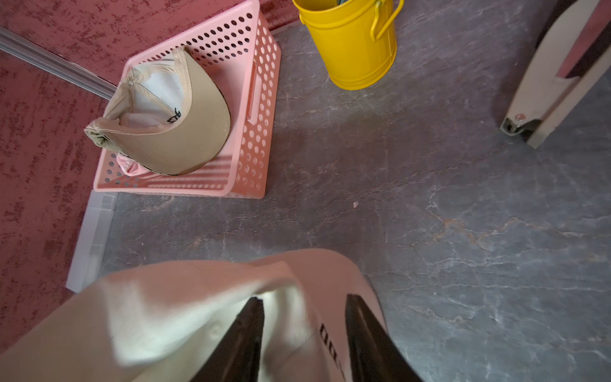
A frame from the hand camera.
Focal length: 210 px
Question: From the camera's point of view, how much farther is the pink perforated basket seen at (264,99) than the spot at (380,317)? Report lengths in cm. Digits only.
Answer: 9

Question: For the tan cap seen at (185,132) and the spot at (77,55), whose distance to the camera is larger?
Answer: spot at (77,55)

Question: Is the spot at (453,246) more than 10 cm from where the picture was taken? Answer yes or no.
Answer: yes

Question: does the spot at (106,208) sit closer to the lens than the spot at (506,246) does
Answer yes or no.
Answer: no

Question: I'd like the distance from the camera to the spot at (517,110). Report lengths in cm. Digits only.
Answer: 19

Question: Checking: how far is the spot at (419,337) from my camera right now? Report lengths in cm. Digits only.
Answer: 21

